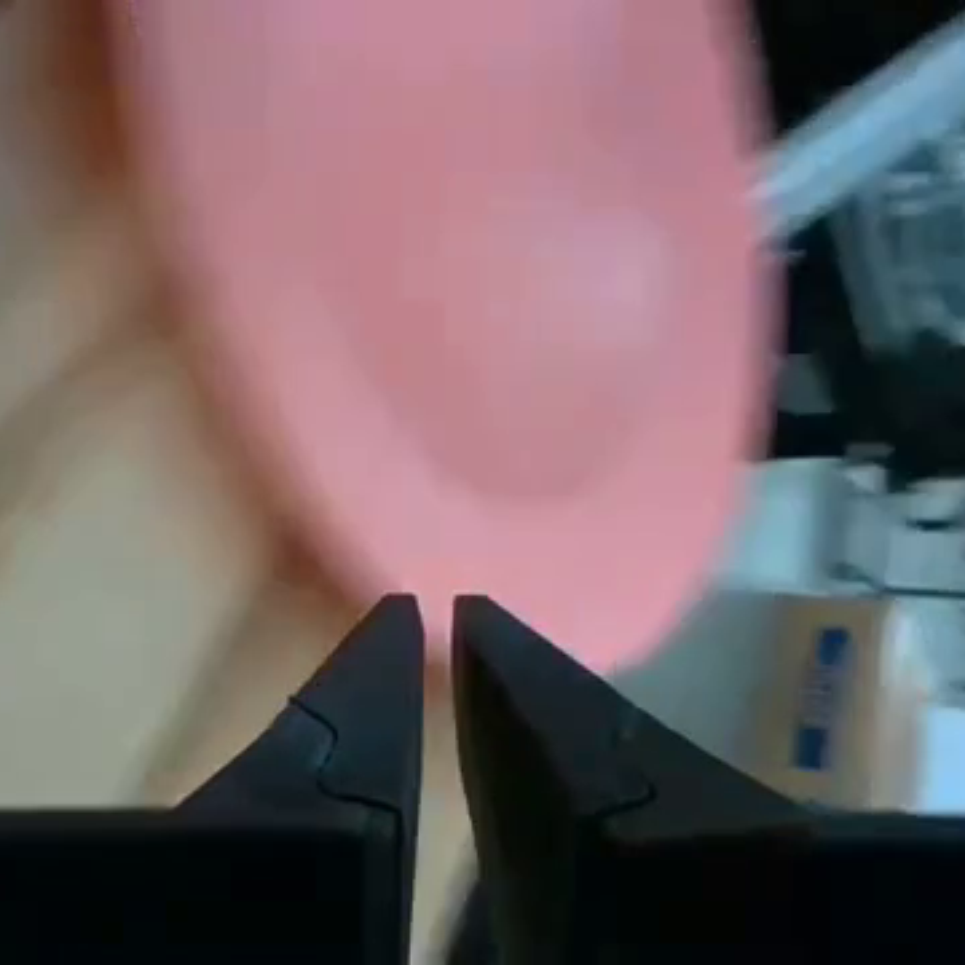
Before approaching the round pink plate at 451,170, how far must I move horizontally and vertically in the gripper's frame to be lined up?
Right: 9 millimeters, up: 56 millimeters.
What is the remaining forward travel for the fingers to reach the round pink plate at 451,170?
~109 millimeters.
